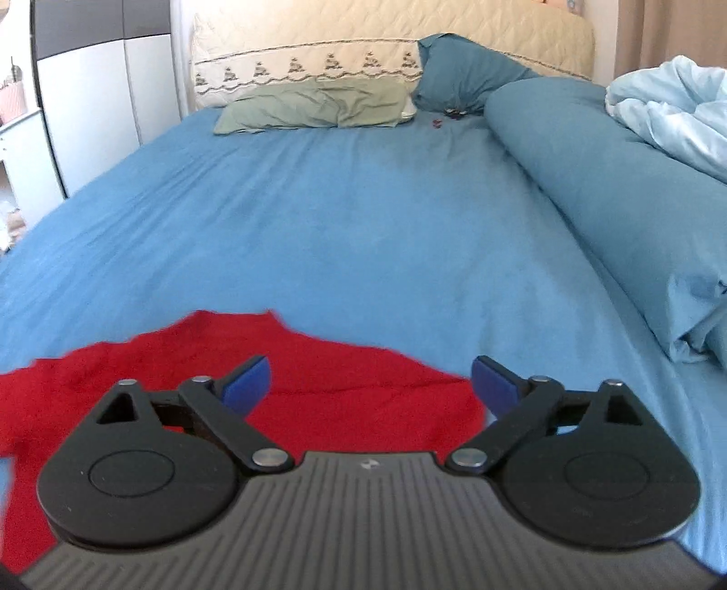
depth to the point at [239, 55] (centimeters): 111.1
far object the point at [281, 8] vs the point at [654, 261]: point at [281, 8]
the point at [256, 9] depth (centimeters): 100.5
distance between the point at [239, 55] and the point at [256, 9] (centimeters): 23.2
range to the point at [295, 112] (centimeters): 96.4
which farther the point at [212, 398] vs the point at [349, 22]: point at [349, 22]
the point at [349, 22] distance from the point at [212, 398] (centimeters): 146.4
